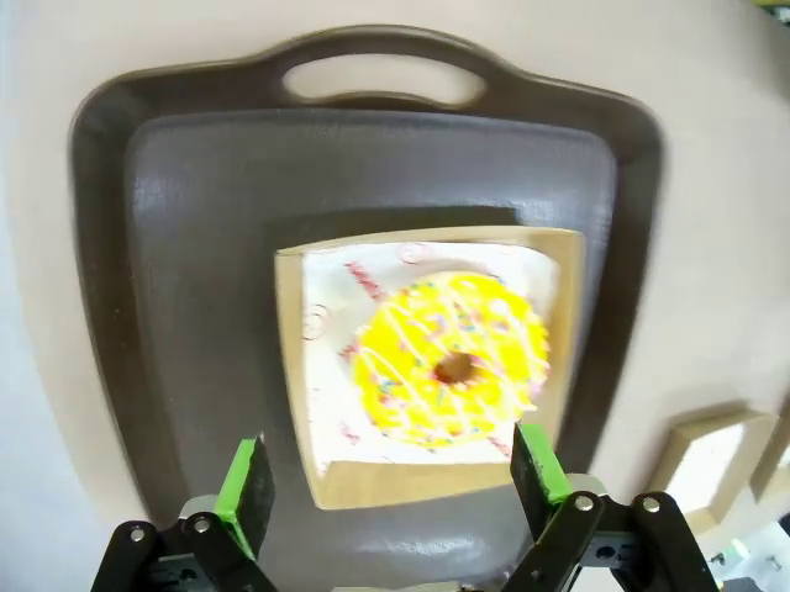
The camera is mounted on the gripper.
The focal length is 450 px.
Quick check: width of the yellow-iced donut at 452,358?
(1) 90 millimeters (2) 433 millimeters (3) 197 millimeters
1
What distance is the paper-lined cardboard box at 563,321 from the camera at?
(1) 121 millimeters (2) 208 millimeters
2
What's the spatial distance between the paper-lined cardboard box at 563,321 and the yellow-iced donut at 452,358?
(1) 101 millimeters (2) 170 millimeters (3) 286 millimeters (4) 60 millimeters
4
